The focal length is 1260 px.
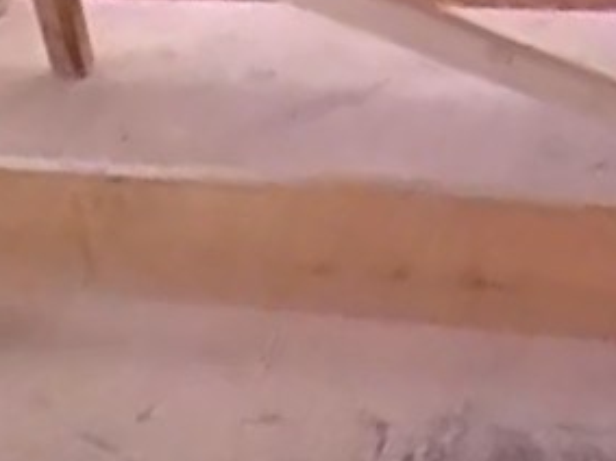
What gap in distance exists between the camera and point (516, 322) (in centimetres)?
106.5

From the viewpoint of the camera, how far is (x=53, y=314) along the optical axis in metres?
1.18

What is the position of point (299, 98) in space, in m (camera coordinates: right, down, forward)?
(-0.011, -0.160, 1.530)

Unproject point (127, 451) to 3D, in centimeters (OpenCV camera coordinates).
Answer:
(-16.1, 19.7, 111.8)

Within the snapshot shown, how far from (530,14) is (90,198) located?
2.163 feet

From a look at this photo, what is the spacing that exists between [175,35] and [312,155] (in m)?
0.23

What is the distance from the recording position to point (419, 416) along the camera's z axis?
1156 millimetres

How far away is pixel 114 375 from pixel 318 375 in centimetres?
19.6

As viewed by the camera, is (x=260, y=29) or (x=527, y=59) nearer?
(x=527, y=59)

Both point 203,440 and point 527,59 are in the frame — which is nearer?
point 527,59

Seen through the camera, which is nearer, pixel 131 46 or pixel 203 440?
pixel 203 440

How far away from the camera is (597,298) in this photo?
101.8 centimetres

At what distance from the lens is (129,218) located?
1.04m

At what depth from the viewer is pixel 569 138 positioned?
1.40m

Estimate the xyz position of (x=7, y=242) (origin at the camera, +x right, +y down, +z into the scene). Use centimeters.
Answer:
(-26.4, 1.1, 110.1)

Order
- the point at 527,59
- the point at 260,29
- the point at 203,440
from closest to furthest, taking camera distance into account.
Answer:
the point at 527,59
the point at 203,440
the point at 260,29

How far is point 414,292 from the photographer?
106.1 centimetres

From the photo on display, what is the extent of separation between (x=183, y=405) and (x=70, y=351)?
0.467 ft

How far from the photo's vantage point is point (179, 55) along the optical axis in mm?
1543

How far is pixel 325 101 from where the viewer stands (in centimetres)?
152.8

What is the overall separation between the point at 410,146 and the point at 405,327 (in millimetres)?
441

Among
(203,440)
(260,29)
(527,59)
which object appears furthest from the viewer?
(260,29)

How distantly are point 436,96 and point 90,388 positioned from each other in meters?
0.53
